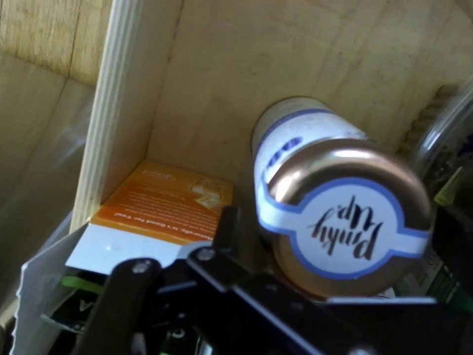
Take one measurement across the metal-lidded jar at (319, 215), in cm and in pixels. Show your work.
Real size ≈ 5.6 cm
Edge pixels: (280, 269), (373, 143)
Size in pixels = √((373 - 280)² + (269 - 143)²) = 157 px
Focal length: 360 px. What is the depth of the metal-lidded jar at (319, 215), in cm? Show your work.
Distance from the camera = focal length · real size / size in pixels = 360 · 5.6 / 157 = 12.8 cm
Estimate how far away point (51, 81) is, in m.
0.704
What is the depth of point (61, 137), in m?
0.734
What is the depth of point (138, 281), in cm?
10.1
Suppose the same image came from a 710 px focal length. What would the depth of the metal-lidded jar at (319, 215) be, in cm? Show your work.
Distance from the camera = focal length · real size / size in pixels = 710 · 5.6 / 157 = 25.3 cm
